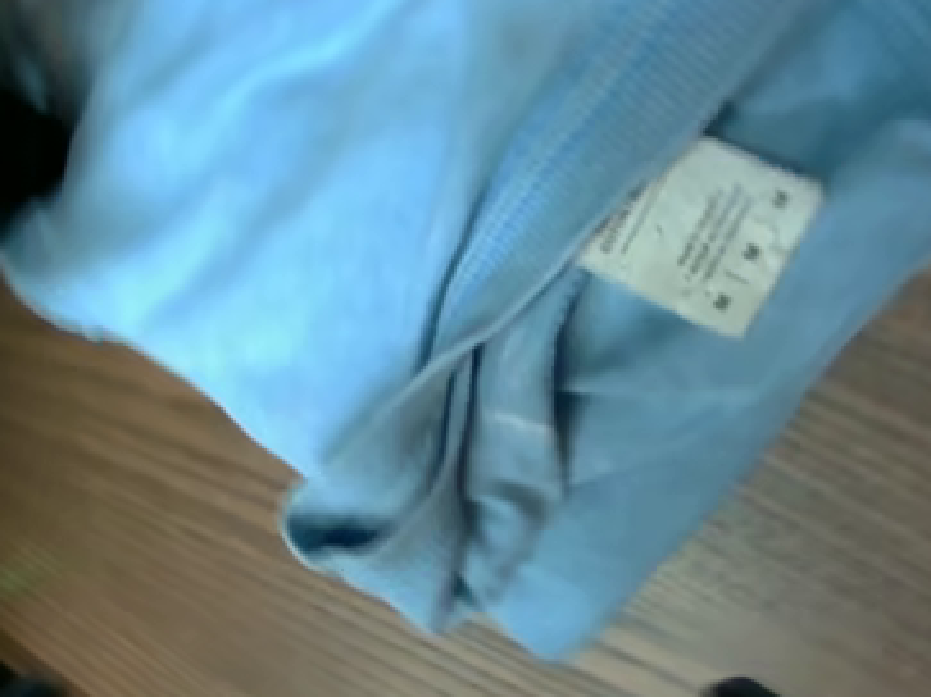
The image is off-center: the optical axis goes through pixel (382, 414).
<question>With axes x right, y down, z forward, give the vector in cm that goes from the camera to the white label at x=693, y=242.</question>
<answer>(5.0, -2.8, 13.5)</answer>
